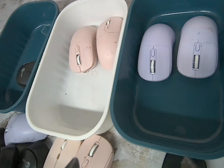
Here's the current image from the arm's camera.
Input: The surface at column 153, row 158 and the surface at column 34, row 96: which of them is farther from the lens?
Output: the surface at column 34, row 96
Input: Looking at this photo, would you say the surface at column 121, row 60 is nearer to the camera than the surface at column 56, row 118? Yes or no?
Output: yes
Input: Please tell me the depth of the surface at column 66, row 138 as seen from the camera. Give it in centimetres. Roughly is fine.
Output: 23 cm
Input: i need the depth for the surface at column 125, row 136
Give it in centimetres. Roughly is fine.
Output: 19 cm
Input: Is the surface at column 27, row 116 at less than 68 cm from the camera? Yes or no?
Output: yes
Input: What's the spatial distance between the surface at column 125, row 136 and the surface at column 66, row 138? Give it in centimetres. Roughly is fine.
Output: 9 cm
